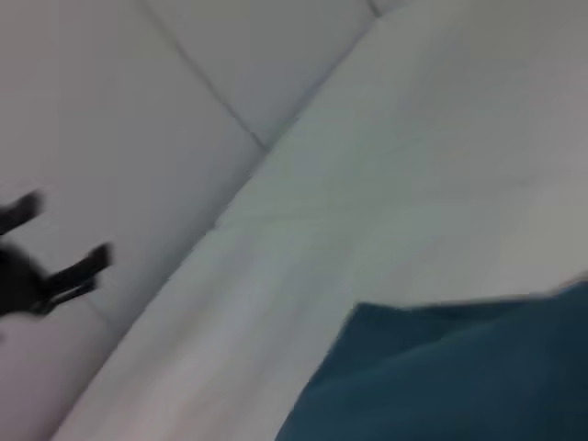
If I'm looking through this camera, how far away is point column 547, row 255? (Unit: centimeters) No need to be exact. About 39 centimeters.
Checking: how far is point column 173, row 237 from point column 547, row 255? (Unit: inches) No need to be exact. About 25 inches.
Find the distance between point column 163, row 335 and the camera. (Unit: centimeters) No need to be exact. About 73 centimeters.
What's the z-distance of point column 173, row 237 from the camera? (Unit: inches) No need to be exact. About 36 inches.
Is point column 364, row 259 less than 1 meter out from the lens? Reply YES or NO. YES.
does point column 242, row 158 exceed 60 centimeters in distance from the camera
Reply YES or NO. YES.
